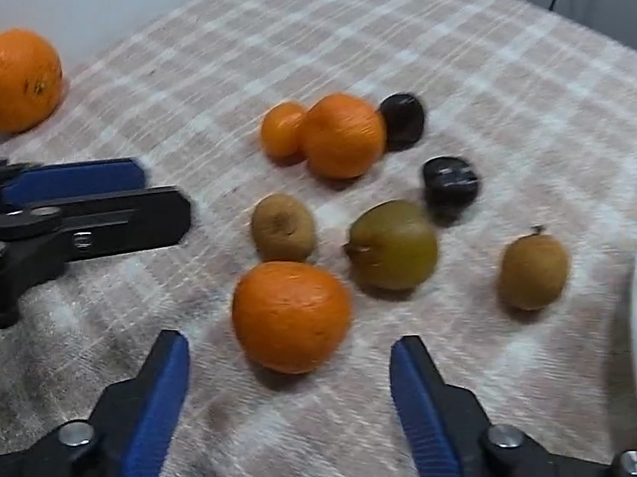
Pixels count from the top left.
Considering only the large orange at column 15, row 79 and the fruit at column 291, row 313, is the large orange at column 15, row 79 in the background or the foreground?
the background
To bring the large orange at column 15, row 79 into the middle of the view after focusing on the fruit at column 291, row 313, should I tell the operator to pan left or right?
left
Does reaching the large orange at column 15, row 79 with the camera take a longer move than reaching the fruit at column 291, row 313?
yes
In photo terms, if a rope tied to the large orange at column 15, row 79 is pulled rightwards, does the large orange at column 15, row 79 move toward the centre or away from the centre?
toward the centre
